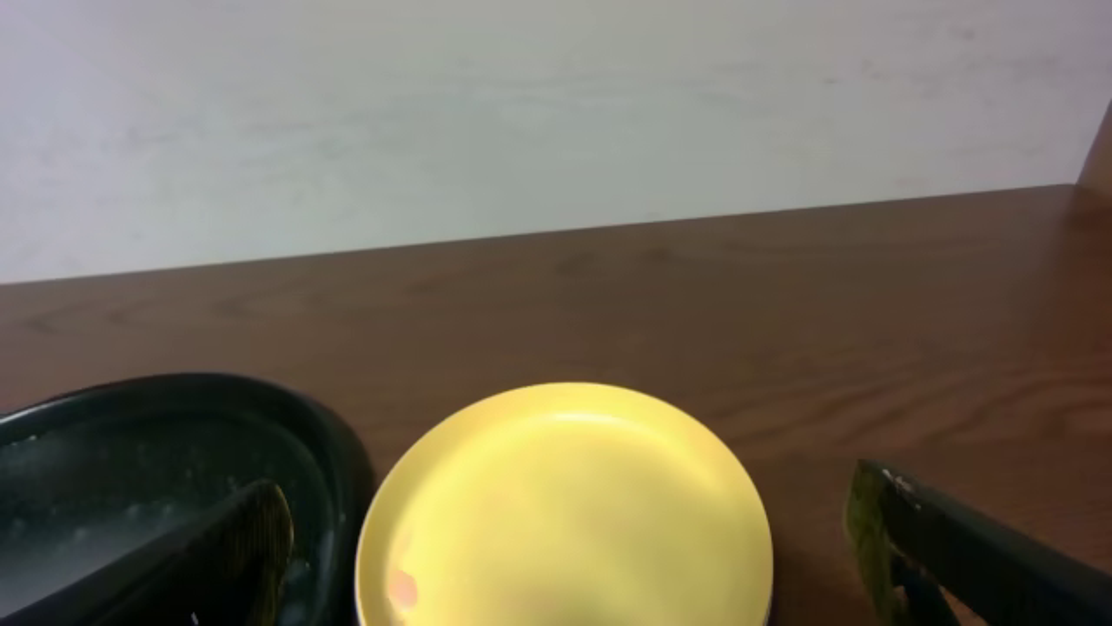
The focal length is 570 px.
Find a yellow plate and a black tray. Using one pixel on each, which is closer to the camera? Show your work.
Yellow plate: at (565, 513), depth ~ 29.1 cm
Black tray: at (132, 451), depth ~ 36.3 cm
Depths: 29.1 < 36.3
Closer: yellow plate
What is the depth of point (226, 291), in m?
0.570
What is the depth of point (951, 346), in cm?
39.0
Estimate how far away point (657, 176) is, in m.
0.590
